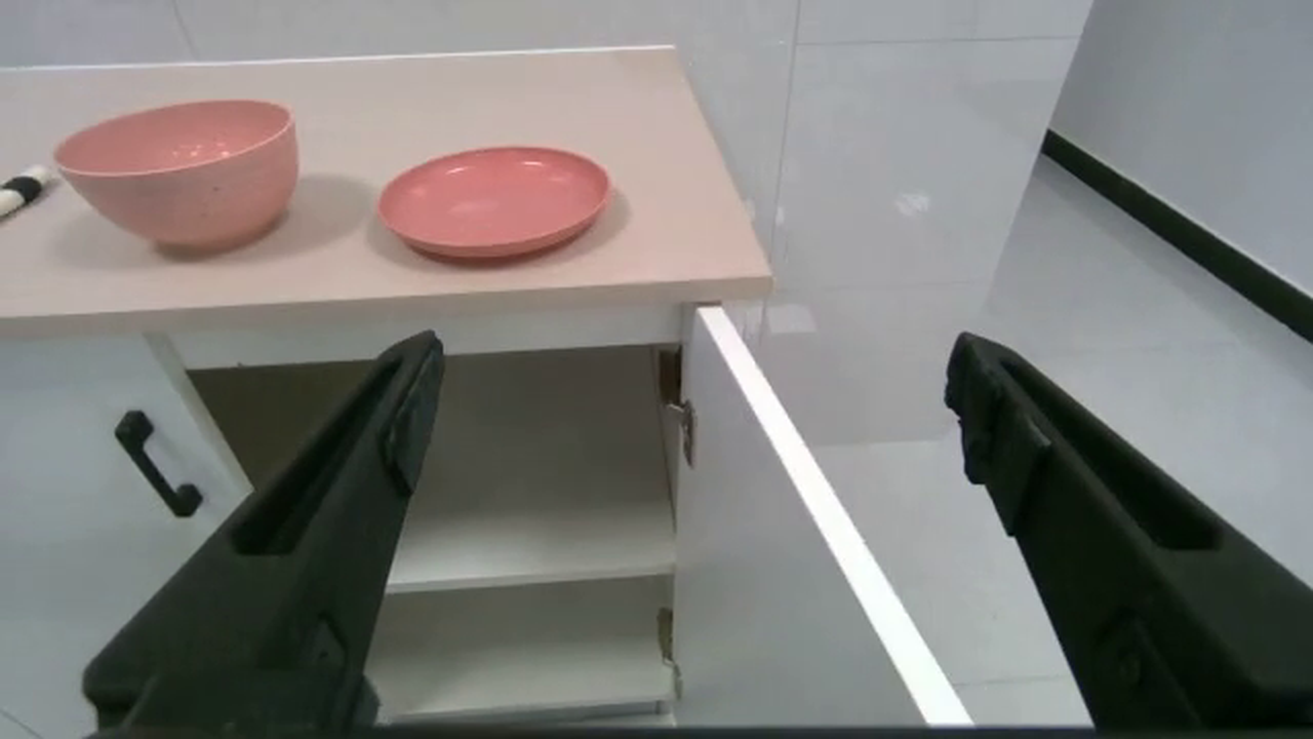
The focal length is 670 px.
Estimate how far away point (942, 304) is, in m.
1.230
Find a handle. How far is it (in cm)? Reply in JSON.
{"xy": [134, 430], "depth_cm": 48.4}
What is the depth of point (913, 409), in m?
1.375
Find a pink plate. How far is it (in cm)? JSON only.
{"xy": [485, 204], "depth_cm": 52.1}
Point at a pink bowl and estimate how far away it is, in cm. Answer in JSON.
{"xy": [202, 171], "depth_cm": 41.4}
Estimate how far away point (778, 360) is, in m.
1.288
